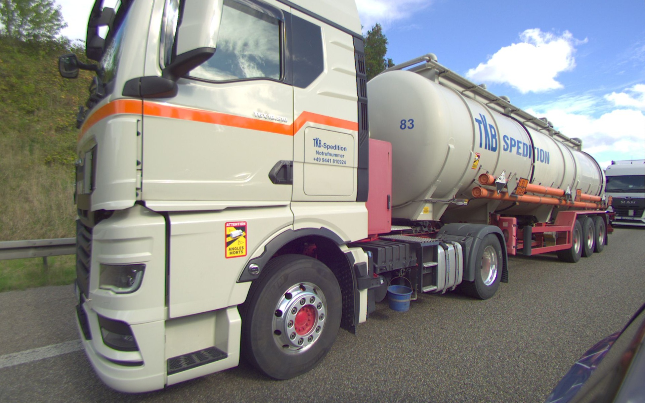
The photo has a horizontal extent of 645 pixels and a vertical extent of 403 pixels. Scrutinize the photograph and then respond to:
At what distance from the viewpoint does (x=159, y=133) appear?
6.92 ft

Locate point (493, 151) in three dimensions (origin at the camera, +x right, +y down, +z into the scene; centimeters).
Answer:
(291, -74, 555)

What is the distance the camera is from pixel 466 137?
4.93 m

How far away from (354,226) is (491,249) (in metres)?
3.35

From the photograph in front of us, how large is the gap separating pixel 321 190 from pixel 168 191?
1.27 meters

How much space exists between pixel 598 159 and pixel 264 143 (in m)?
12.3

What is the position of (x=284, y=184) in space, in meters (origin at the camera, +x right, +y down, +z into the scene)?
(-0.27, -0.10, 2.69)

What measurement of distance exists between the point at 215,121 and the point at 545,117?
9.12 m

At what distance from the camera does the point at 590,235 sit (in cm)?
873

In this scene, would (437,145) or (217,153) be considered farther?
(437,145)

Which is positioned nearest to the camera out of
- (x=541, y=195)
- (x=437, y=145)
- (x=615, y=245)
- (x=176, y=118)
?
(x=176, y=118)

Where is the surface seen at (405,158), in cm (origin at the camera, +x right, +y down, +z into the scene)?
(125, -54, 477)

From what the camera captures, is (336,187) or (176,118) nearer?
(176,118)

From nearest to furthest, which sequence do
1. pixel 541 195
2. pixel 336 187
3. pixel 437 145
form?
pixel 336 187, pixel 437 145, pixel 541 195

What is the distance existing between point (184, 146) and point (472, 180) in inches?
185

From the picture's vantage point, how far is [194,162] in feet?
7.39

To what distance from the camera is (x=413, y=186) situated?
4857 millimetres

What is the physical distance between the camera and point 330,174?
3.01m

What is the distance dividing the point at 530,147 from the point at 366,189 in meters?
5.04

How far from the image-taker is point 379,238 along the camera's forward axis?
4561 millimetres

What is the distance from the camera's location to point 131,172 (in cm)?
205

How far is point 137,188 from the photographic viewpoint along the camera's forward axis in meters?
2.04
